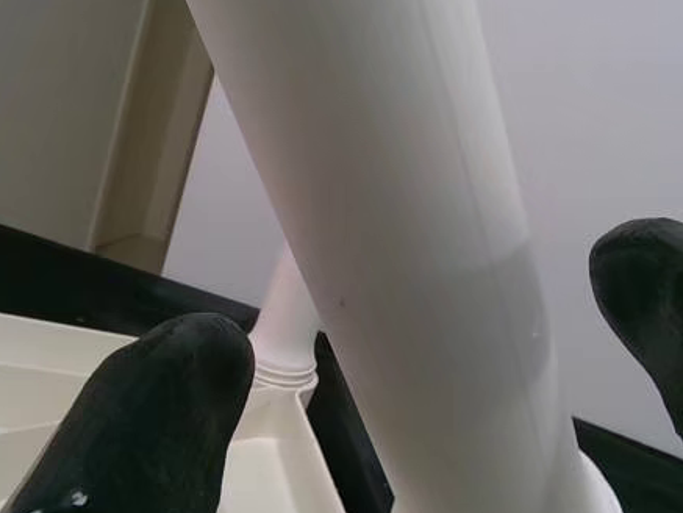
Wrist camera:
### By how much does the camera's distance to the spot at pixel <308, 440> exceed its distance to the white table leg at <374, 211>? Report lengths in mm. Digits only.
288

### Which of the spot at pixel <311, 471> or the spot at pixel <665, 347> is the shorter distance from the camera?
spot at pixel <665, 347>

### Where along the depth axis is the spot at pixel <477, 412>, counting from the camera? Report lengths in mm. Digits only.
89

